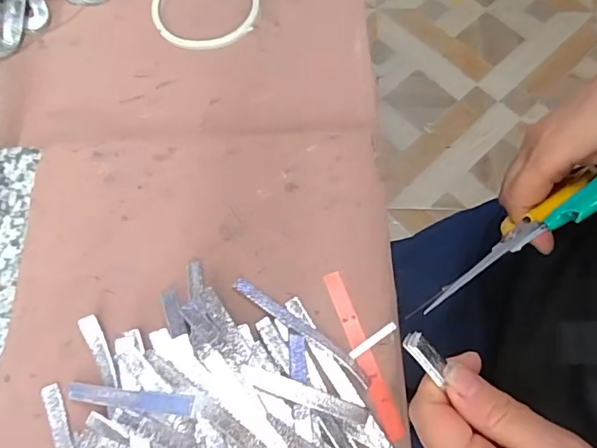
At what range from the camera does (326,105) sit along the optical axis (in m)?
0.376

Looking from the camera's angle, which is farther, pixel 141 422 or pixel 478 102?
pixel 478 102

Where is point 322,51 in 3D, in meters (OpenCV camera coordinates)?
(0.020, -0.143, 0.398)

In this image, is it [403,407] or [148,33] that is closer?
[403,407]

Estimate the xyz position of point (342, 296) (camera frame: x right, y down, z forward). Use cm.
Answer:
(2.7, 4.5, 29.3)

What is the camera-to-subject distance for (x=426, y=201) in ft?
3.645

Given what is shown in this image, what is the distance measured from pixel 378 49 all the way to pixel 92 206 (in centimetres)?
110.6

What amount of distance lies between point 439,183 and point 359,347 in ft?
2.986

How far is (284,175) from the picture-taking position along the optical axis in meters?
0.327

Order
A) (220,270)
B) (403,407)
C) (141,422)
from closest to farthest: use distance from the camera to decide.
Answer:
(141,422), (403,407), (220,270)

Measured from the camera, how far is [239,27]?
16.05 inches

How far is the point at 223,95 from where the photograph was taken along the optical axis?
385 millimetres

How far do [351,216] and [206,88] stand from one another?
16.5cm

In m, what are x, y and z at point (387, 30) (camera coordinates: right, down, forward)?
(0.242, -0.523, 1.286)

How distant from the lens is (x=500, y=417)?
20.6 cm

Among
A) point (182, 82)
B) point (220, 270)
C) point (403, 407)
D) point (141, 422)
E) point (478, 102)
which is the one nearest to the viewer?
point (141, 422)

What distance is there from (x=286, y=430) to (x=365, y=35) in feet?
1.025

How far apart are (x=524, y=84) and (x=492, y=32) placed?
0.187 meters

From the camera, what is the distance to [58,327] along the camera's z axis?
29.4 centimetres

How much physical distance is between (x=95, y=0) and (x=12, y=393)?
1.047 ft

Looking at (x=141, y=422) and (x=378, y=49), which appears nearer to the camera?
(x=141, y=422)

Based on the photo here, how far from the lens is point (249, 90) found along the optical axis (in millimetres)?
385

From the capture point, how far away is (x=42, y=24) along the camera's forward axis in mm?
414
